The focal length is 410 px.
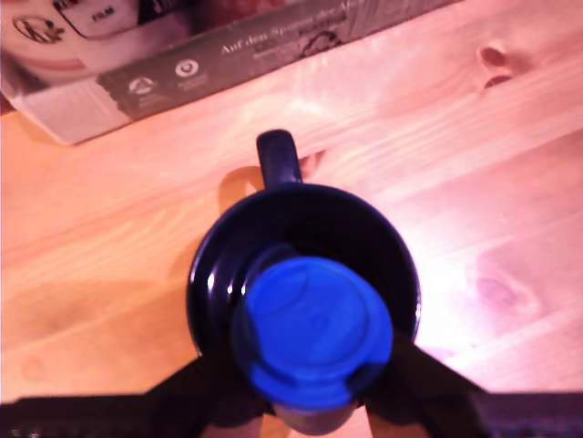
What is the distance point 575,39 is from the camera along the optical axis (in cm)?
27.4

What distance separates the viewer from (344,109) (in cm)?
26.3

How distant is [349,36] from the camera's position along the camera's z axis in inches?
10.54

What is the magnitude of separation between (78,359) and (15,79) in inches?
5.87

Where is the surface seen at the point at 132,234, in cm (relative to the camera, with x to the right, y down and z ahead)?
(-9.3, 0.9, 24.6)

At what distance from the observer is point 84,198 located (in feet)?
0.82

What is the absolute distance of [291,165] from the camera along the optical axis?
191 mm

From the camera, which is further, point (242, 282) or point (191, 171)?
point (191, 171)

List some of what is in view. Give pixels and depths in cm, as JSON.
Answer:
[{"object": "coffee cup", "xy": [305, 275], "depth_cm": 9.0}, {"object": "blue coffee capsule", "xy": [311, 331], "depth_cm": 8.1}]

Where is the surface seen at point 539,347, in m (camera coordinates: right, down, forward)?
(0.139, 0.072, 0.232)

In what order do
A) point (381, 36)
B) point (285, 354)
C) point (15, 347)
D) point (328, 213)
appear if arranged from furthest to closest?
point (381, 36)
point (15, 347)
point (328, 213)
point (285, 354)

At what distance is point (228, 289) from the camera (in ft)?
0.64

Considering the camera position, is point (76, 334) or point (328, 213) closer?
point (328, 213)

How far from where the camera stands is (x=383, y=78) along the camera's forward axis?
26.7 centimetres

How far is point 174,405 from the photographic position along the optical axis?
2.47 inches

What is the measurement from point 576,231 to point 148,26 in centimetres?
26.1

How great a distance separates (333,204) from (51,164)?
0.18 meters

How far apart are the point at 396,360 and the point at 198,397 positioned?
1.68 inches
